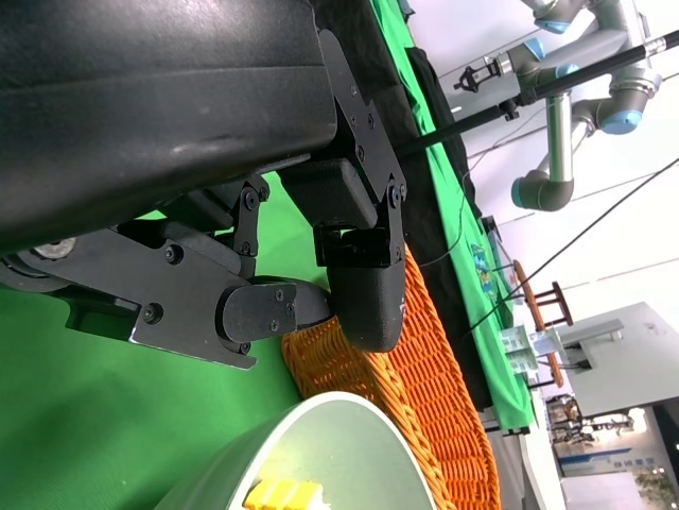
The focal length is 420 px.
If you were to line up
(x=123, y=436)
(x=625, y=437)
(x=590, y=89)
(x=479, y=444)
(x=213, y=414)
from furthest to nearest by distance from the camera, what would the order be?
1. (x=625, y=437)
2. (x=590, y=89)
3. (x=479, y=444)
4. (x=213, y=414)
5. (x=123, y=436)

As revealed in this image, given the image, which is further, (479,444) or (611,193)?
(611,193)

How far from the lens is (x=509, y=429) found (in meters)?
0.920

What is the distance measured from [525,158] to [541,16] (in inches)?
20.95

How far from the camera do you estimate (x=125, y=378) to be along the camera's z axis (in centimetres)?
19.8

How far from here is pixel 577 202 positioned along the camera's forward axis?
1.713 m

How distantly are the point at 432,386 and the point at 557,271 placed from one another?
1.591 m

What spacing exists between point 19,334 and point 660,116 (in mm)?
1968

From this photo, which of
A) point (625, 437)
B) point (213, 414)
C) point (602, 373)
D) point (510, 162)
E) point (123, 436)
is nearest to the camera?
point (123, 436)

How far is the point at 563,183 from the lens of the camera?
1365 mm

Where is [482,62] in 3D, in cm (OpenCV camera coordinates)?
(43.8, -62.4, 133.6)

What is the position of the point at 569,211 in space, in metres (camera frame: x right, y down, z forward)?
(0.931, -0.183, 1.733)

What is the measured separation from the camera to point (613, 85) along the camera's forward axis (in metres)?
1.399

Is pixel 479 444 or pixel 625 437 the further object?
pixel 625 437

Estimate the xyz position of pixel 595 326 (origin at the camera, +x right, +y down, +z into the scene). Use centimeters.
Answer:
(83.2, 23.6, 138.0)

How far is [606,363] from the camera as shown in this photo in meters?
1.240

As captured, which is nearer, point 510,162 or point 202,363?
point 202,363

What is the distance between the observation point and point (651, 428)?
4136mm

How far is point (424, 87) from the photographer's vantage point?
1109 millimetres

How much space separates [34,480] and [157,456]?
53mm

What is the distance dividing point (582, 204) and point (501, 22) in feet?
2.613

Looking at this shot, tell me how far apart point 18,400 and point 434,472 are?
0.234m

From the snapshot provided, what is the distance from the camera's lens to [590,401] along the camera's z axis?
1.156 meters
